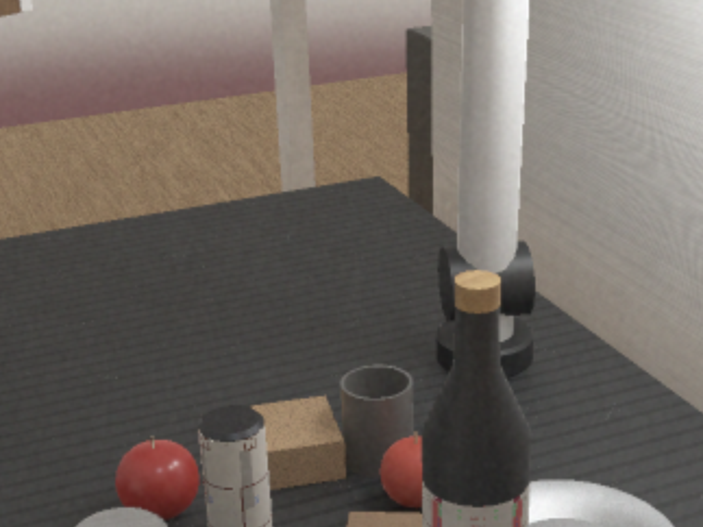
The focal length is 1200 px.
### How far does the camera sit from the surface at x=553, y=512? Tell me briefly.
The camera is 103.8 centimeters from the surface at x=553, y=512.

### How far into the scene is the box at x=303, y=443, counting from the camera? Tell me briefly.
The depth is 109.1 centimeters.

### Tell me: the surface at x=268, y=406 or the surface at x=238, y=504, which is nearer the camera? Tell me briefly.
That's the surface at x=238, y=504.

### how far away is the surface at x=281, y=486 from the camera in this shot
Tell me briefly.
Its depth is about 109.8 centimeters.

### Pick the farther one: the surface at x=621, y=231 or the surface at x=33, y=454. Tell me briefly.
The surface at x=621, y=231 is further away.

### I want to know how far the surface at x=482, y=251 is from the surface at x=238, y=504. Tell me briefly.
It's about 41.1 centimeters.

